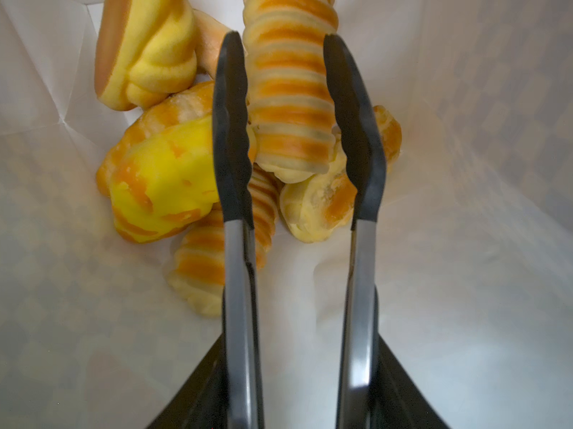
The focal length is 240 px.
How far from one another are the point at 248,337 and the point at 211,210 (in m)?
0.14

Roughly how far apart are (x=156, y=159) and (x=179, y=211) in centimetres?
3.9

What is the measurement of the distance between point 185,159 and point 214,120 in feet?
0.27

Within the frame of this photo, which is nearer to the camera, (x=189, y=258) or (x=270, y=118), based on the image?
(x=270, y=118)

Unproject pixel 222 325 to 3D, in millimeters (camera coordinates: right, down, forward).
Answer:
(-20, 33, 79)

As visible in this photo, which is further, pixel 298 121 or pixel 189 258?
pixel 189 258

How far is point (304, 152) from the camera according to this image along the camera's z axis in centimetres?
16.8

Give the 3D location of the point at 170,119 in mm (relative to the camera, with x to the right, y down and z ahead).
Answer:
(-87, -67, 184)

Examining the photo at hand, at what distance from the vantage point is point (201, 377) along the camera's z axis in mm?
72

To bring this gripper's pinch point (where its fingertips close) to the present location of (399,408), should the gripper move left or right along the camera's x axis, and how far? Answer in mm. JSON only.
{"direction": "right", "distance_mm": 26}

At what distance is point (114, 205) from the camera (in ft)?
0.61

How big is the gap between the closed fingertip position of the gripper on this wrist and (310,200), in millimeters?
131

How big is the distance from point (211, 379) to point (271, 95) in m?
0.15

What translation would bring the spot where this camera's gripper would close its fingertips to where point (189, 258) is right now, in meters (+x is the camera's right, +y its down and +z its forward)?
(-0.082, -0.015, 0.105)

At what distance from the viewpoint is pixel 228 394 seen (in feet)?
0.25

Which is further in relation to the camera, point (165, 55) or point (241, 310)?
point (165, 55)

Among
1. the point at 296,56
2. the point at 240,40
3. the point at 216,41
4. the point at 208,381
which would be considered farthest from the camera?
the point at 216,41

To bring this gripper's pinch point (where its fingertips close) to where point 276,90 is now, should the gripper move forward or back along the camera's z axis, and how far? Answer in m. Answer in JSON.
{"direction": "forward", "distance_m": 0.066}

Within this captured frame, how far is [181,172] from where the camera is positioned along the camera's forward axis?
0.17 m

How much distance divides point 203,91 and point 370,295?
184 mm

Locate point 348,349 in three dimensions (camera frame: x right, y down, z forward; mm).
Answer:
(20, 40, 76)

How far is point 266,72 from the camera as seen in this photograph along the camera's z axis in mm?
163

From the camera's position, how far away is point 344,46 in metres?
0.11

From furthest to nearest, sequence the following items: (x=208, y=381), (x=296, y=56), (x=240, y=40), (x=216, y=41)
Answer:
(x=216, y=41), (x=296, y=56), (x=240, y=40), (x=208, y=381)

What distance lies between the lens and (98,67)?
0.18 meters

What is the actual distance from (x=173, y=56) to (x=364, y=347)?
0.21 m

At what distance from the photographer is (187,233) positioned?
0.21m
